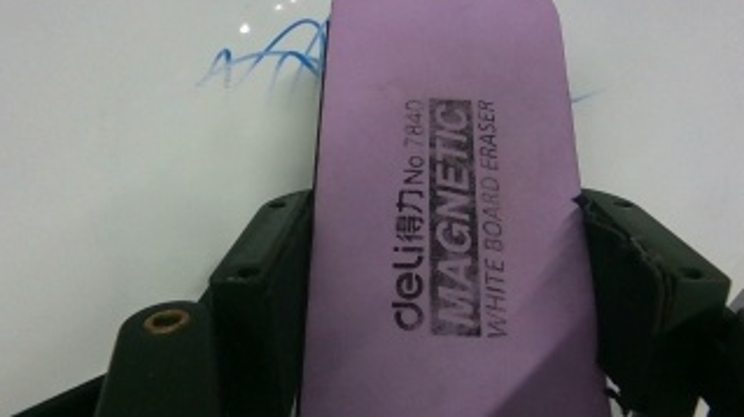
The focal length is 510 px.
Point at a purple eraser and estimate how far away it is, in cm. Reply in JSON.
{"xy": [453, 399], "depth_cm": 7.4}
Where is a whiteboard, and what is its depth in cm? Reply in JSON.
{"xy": [106, 138], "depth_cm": 13.5}
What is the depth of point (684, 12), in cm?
14.7
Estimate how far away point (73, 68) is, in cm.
14.3
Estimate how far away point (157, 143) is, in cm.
13.4
